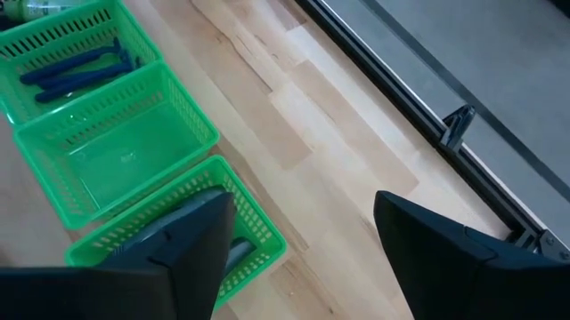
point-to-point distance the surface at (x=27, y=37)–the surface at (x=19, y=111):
8.8 cm
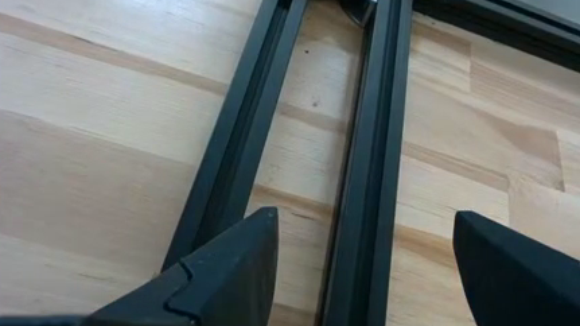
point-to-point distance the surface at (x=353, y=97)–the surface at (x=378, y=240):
8.3 cm
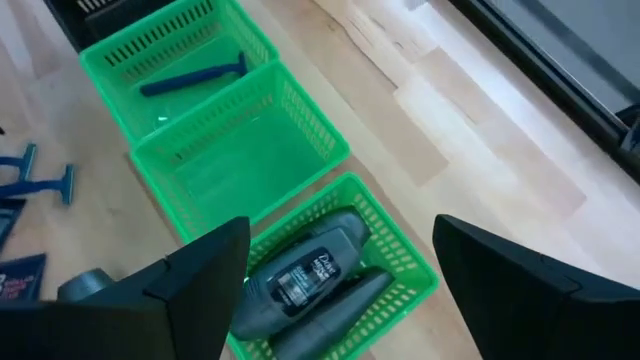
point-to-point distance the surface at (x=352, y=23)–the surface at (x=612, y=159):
30.9 cm
